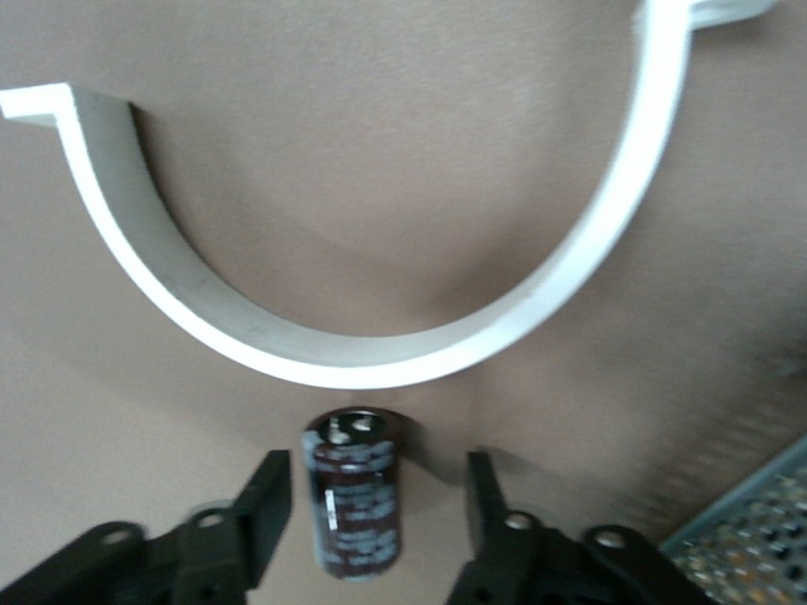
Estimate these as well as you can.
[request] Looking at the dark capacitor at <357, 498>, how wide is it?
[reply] 3 cm
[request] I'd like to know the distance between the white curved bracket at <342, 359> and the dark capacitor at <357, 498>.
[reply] 4 cm
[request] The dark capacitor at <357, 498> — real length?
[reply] 5 cm
